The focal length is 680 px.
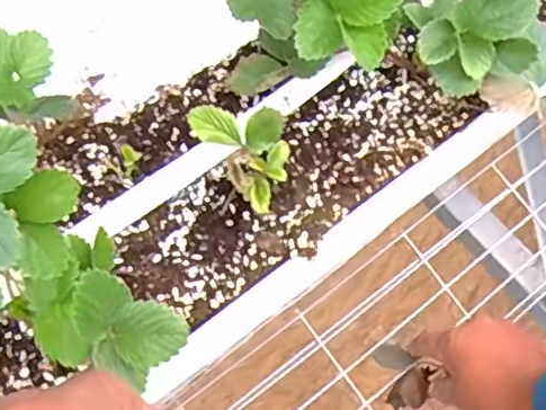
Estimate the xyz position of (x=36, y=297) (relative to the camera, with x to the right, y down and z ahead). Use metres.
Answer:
(-0.134, 0.053, 0.389)

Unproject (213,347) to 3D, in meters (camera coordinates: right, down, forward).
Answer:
(-0.040, 0.096, 0.459)

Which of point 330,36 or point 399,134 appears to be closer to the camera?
point 330,36

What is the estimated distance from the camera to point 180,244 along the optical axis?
0.48 meters

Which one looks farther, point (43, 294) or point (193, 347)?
point (193, 347)

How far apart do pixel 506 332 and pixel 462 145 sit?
162mm

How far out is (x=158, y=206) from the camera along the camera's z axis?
0.49m

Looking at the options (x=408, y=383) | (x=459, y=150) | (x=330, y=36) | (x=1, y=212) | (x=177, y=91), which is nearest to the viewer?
(x=1, y=212)

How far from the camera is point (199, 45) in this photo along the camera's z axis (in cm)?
59.0

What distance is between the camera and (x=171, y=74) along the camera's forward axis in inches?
22.84

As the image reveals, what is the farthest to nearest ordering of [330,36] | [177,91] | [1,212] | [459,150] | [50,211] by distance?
1. [177,91]
2. [459,150]
3. [330,36]
4. [50,211]
5. [1,212]

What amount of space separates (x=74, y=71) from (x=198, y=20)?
0.12 meters

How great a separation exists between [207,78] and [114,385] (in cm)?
36.4

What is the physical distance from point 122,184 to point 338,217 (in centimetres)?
16.3

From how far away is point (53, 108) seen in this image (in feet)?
1.47

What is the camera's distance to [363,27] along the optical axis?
426 mm

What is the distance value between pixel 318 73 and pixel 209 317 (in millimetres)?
197

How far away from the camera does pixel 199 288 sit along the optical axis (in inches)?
18.40

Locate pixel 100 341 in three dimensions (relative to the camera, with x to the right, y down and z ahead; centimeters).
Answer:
(-9.5, 7.6, 37.8)

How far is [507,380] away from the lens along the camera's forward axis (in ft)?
1.70

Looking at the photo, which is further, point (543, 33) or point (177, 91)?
point (177, 91)

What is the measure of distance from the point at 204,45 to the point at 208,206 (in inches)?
6.62

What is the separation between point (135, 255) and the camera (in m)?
0.47
